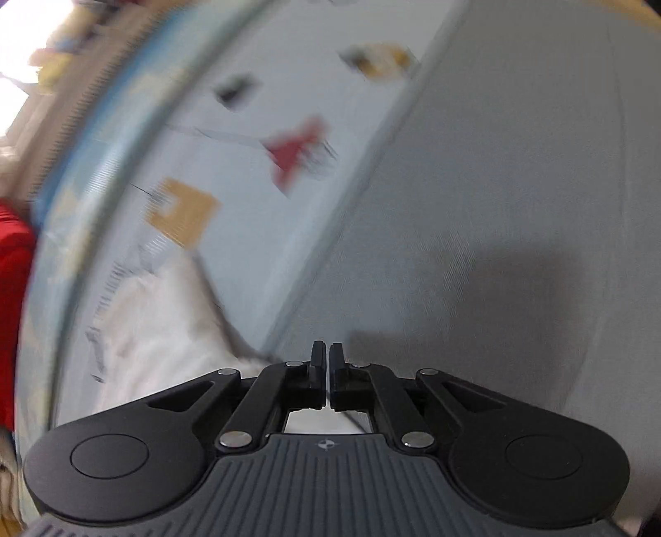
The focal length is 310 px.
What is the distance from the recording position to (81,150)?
525mm

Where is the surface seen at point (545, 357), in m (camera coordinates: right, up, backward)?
(0.129, -0.047, -0.148)

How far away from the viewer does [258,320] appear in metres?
0.228

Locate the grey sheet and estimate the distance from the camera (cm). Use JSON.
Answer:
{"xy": [495, 206], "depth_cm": 18.2}

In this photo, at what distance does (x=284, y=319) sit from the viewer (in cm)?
22.0

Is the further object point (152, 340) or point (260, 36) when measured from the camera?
point (260, 36)

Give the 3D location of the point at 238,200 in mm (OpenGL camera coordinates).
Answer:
(-81, 71, -268)

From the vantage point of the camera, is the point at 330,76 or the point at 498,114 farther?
the point at 330,76

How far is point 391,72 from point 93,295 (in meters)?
0.454

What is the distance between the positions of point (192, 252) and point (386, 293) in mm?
187

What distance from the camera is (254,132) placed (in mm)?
288

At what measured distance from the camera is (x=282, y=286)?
0.747 ft

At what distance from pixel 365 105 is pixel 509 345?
0.225 meters

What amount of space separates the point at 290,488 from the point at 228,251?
23.5 cm

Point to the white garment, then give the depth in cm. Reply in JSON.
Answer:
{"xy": [165, 330], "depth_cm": 23.8}

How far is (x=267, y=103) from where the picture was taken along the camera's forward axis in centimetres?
29.4

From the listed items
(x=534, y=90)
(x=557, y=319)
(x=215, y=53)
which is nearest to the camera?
(x=557, y=319)

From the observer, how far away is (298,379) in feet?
0.322

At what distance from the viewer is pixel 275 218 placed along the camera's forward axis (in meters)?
0.247
